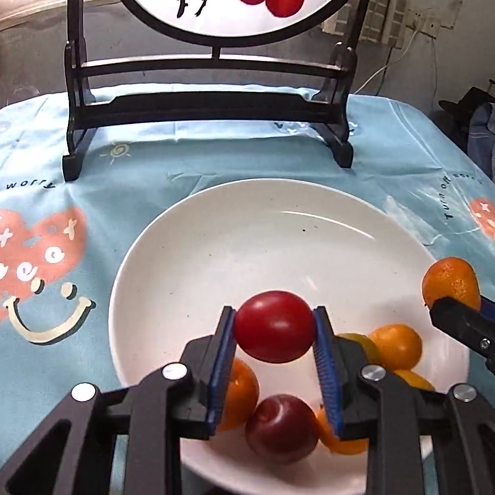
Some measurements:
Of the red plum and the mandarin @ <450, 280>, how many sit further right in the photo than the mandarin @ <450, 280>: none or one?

none

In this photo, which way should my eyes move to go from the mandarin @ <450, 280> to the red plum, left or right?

left

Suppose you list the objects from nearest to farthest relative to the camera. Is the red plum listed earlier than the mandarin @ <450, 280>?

yes

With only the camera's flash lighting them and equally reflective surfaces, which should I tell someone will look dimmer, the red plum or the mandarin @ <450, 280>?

the mandarin

